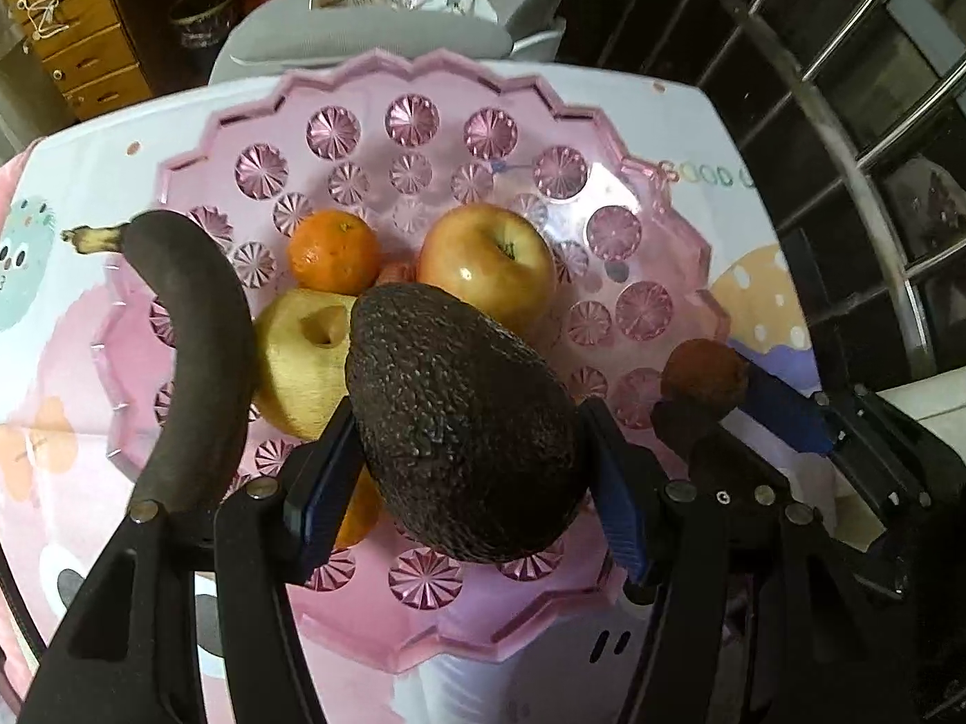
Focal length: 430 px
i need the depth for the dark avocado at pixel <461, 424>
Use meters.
0.083 m.
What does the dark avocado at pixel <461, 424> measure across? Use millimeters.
49 mm.
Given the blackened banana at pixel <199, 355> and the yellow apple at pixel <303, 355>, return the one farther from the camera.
The yellow apple.
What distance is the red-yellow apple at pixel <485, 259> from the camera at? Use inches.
6.5 in.
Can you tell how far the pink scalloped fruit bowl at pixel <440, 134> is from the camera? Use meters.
0.220 m.
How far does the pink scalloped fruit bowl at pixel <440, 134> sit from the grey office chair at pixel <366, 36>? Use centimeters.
13.3 cm.
